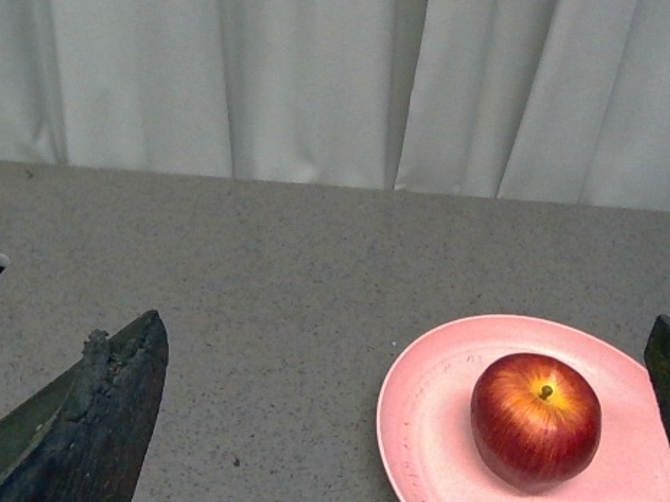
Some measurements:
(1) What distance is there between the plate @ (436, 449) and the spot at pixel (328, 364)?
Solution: around 11.3 cm
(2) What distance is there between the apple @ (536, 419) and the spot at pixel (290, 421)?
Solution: around 17.4 cm
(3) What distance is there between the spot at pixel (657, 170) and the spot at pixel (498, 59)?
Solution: around 24.4 cm
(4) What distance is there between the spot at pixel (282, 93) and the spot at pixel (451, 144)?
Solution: around 20.5 cm
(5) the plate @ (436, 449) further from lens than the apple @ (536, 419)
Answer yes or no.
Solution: yes
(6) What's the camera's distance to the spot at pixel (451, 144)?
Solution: around 67.1 cm
